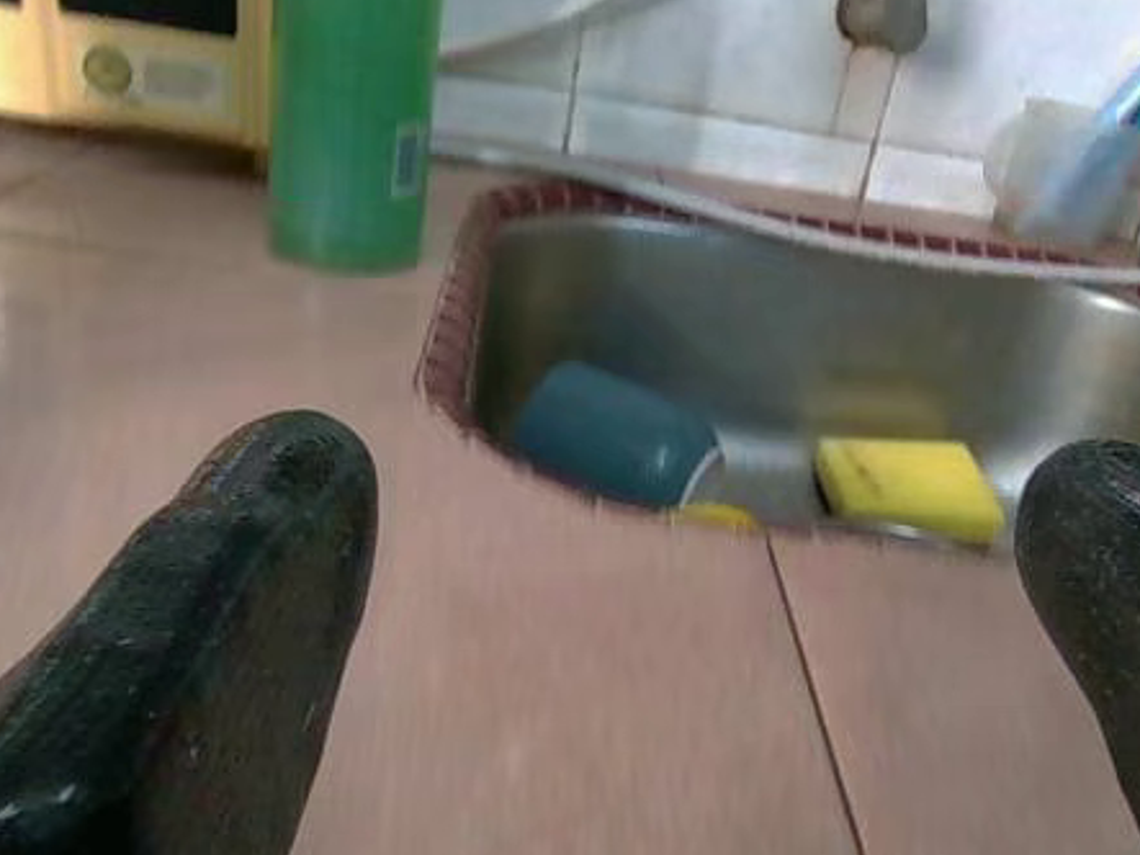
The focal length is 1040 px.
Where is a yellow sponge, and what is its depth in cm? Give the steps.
Location: (927, 485)
Edge pixels: (823, 487), (990, 492)
Apparent size = sqrt((990 - 823)^2 + (492 - 487)^2) = 167 px
Physical size ≈ 9.9 cm
Distance from the camera = focal length * physical size / apparent size = 1040 * 9.9 / 167 = 61.7 cm
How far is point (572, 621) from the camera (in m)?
0.230
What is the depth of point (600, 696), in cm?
21.0
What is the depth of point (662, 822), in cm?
18.3
